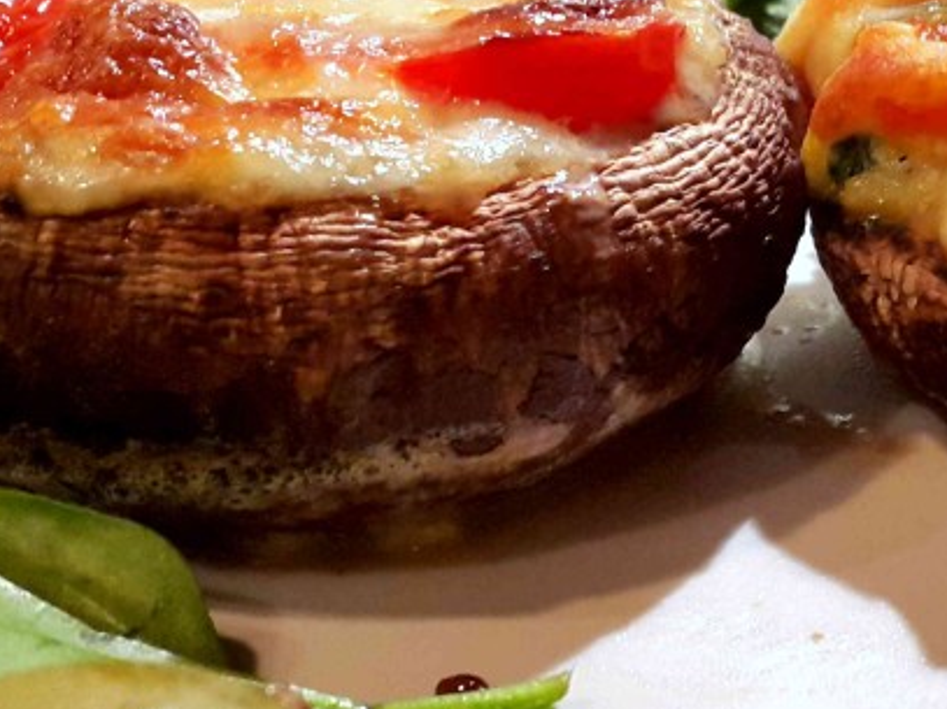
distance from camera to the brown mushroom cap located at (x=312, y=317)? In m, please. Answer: Close to 0.197 meters.
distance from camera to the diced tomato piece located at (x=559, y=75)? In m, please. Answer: Close to 0.207 meters.
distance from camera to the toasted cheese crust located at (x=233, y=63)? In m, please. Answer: Close to 0.205 meters.
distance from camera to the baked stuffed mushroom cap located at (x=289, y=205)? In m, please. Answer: Close to 0.196 meters.
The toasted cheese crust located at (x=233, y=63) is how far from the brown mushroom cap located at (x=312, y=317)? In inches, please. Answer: Roughly 0.9 inches.
